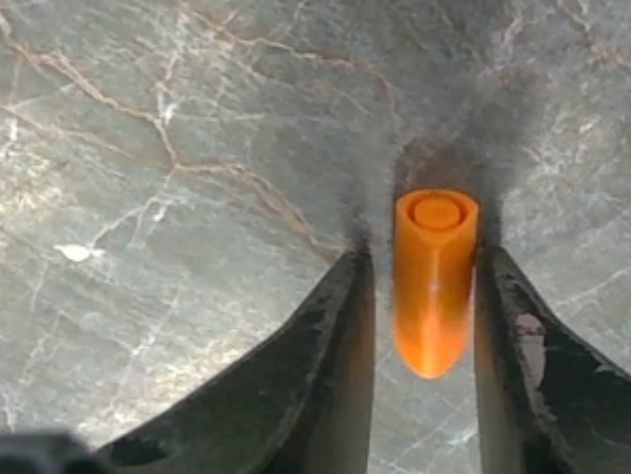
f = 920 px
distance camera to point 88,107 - 13.3 centimetres
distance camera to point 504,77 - 12.5 centimetres
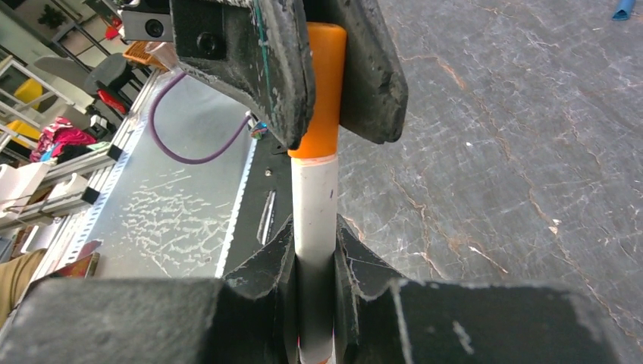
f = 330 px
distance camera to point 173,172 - 56.0 centimetres
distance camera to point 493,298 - 3.3 centimetres
